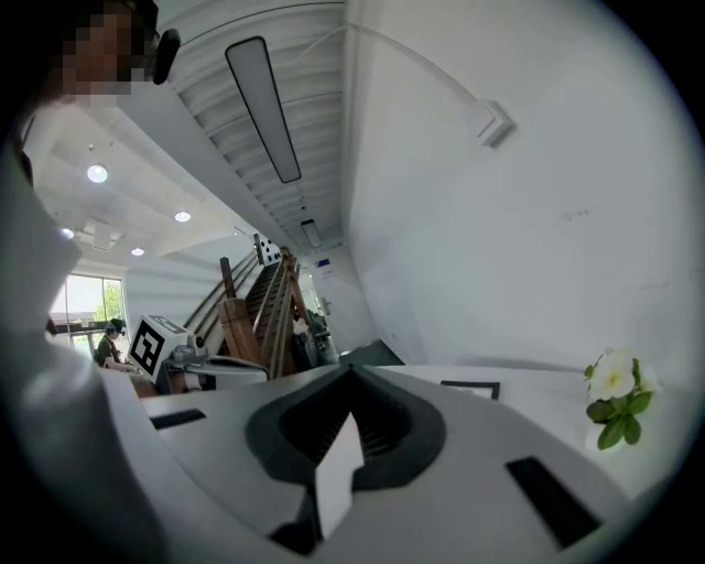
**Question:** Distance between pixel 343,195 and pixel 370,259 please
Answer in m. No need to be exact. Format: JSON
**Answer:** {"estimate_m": 1.11}

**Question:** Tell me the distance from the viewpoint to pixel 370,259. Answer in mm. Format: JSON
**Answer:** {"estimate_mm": 1930}

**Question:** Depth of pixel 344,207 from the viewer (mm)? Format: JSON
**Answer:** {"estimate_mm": 2461}

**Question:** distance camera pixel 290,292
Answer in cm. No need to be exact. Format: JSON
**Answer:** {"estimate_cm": 300}

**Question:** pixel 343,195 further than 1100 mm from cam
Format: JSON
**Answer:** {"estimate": true}

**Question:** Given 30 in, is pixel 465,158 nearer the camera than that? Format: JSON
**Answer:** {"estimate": true}

